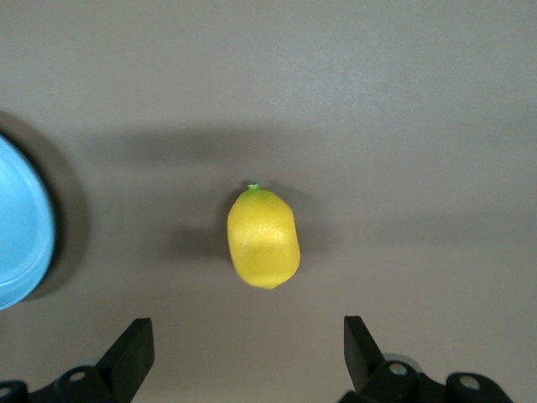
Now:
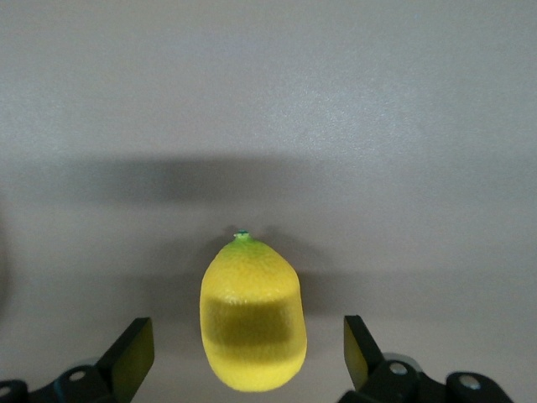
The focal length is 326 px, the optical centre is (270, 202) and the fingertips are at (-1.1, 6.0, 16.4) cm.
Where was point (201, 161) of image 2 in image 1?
[213, 131]
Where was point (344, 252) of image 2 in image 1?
[336, 200]
